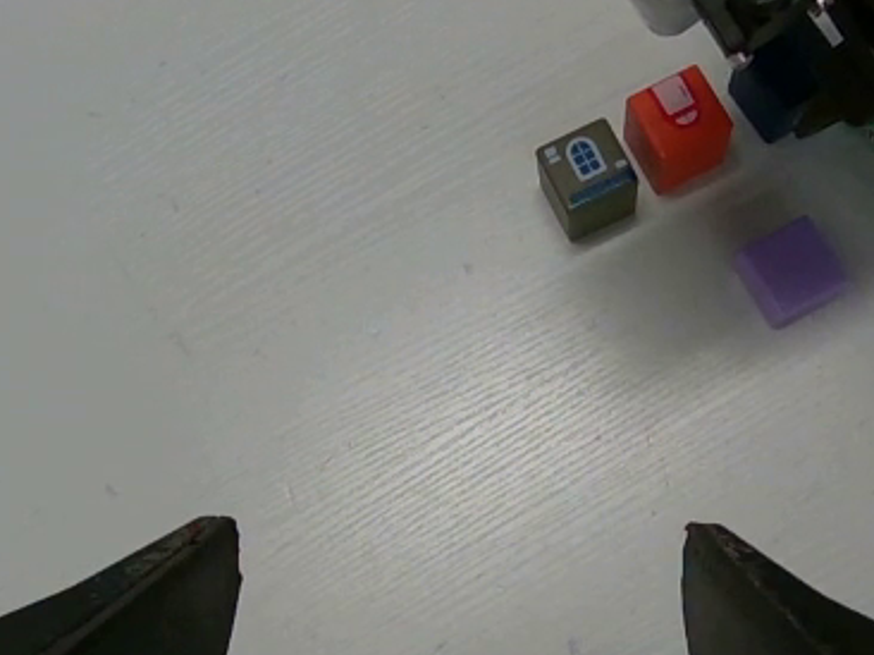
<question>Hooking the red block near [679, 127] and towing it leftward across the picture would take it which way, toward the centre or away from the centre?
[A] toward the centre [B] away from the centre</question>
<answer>A</answer>
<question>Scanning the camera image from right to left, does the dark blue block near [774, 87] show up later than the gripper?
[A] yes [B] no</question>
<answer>B</answer>
